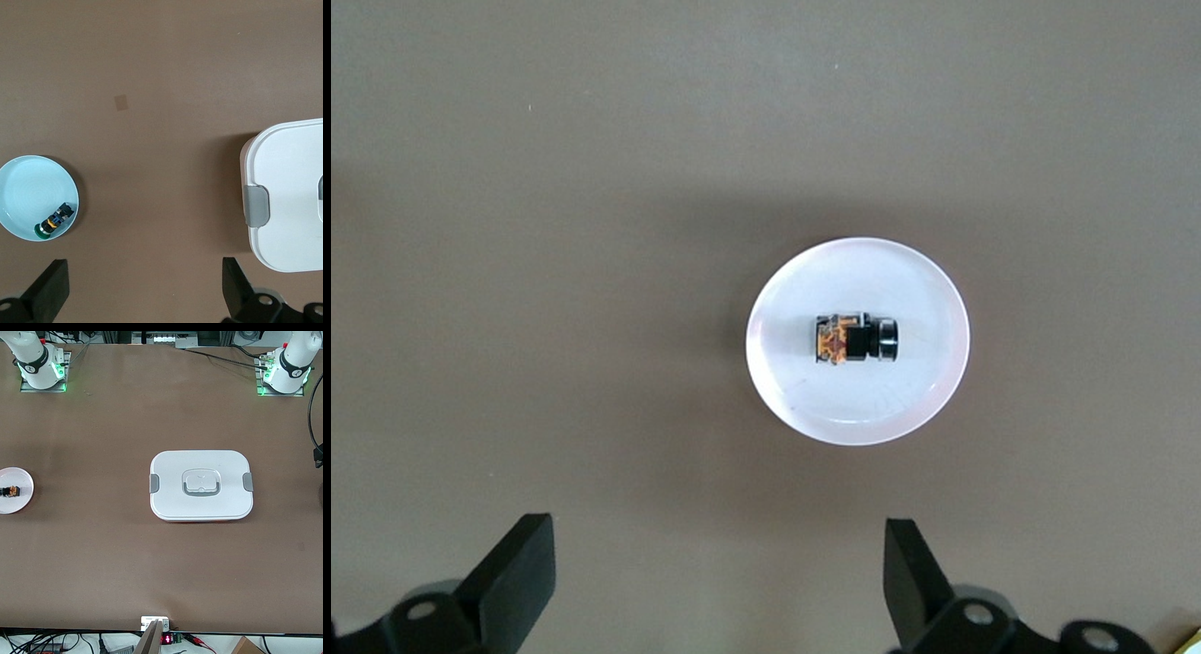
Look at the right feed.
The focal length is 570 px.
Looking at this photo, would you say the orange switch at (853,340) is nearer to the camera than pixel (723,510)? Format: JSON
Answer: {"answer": true}
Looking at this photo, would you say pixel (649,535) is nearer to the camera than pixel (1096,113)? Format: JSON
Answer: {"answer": false}
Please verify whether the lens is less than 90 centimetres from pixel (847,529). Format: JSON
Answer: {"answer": true}
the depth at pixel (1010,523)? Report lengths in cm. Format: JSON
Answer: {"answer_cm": 53.9}
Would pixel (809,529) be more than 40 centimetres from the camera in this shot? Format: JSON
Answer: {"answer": true}
